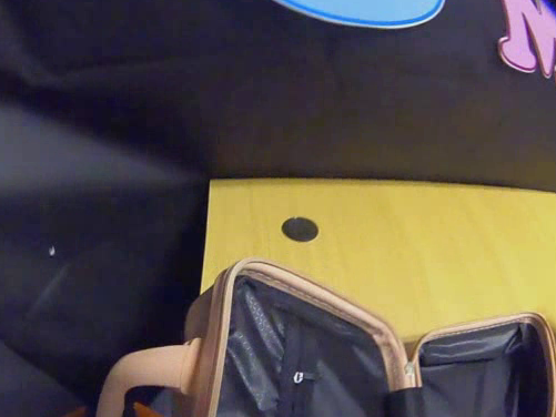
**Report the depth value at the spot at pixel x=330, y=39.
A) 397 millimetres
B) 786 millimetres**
A

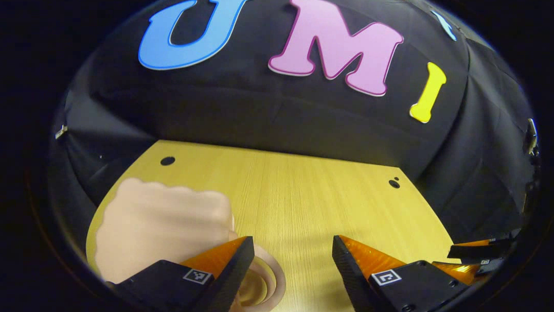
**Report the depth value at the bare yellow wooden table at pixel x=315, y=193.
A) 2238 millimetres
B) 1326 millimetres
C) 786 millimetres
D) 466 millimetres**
D

